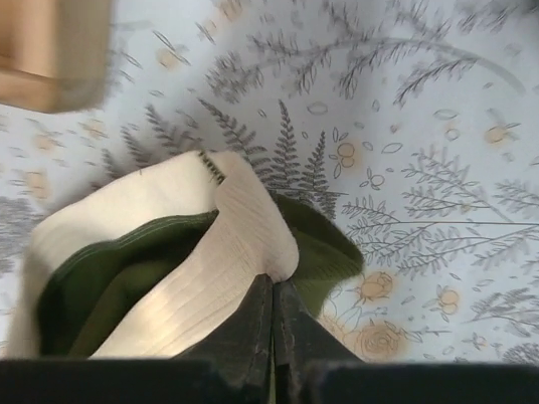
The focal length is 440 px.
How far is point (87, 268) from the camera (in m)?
0.258
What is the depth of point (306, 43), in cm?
22.1
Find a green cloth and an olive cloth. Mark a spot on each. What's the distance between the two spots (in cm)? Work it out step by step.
Green cloth: at (111, 272), depth ≈ 25.5 cm
Olive cloth: at (146, 257), depth ≈ 24.8 cm
Offset in the image plane ≈ 2.5 cm
Depth offset = 25.5 − 24.8 = 0.7 cm
Distance = √(offset in the image plane² + depth offset²) = √(2.5² + 0.7²) = 2.6 cm
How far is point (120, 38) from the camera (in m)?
0.227
